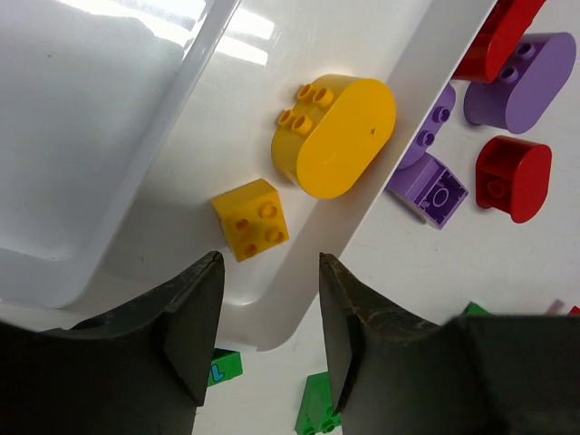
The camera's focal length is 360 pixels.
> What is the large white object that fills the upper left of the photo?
A white plastic tray
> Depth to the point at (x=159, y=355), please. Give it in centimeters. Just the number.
7.7
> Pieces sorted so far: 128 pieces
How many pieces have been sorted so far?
128 pieces
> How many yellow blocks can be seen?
There are two yellow blocks.
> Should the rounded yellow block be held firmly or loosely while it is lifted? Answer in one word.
Firmly
